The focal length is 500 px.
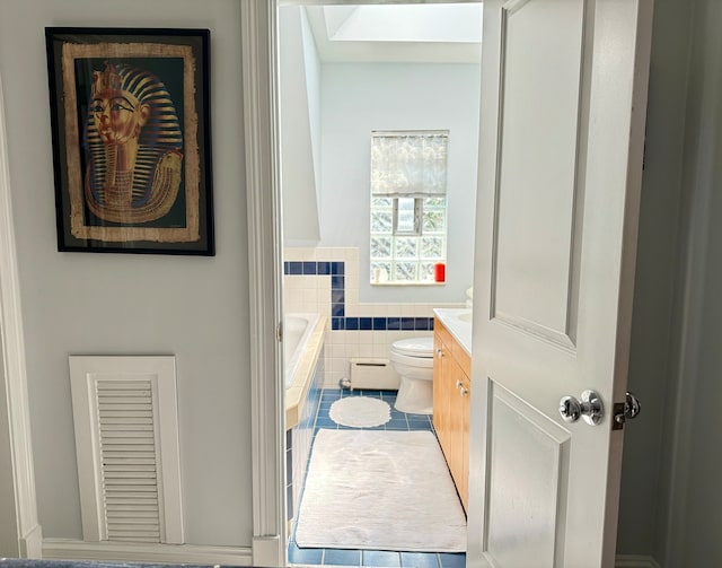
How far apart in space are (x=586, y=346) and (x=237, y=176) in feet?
3.84

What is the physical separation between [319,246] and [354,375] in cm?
108

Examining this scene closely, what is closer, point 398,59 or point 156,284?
point 156,284

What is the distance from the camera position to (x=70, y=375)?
1742mm

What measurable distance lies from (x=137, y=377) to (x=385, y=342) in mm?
2546

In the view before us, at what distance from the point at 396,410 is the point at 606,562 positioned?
2.59m

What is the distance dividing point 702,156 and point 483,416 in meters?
1.05

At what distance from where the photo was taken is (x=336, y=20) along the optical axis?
3.29 m

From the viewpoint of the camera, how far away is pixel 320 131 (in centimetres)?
394

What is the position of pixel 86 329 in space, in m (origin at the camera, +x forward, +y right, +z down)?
(1.74, -0.96, 0.16)

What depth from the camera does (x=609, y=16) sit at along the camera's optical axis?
3.32ft

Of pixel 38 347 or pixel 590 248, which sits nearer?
pixel 590 248

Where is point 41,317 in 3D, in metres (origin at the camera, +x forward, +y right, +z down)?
(1.74, -1.12, 0.12)

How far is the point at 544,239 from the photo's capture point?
126cm

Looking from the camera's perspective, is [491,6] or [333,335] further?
[333,335]

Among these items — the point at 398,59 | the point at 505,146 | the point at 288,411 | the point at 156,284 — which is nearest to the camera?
the point at 505,146

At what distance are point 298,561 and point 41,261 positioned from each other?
4.86 feet

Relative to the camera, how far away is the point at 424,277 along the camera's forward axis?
4.17 meters

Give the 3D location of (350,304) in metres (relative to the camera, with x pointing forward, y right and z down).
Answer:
(4.07, -0.09, 0.17)

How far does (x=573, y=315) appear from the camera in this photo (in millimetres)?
1156

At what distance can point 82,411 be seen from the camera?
1753 mm

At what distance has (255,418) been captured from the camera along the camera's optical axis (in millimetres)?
1739

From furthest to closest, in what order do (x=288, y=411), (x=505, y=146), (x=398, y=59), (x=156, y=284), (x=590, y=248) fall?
1. (x=398, y=59)
2. (x=288, y=411)
3. (x=156, y=284)
4. (x=505, y=146)
5. (x=590, y=248)
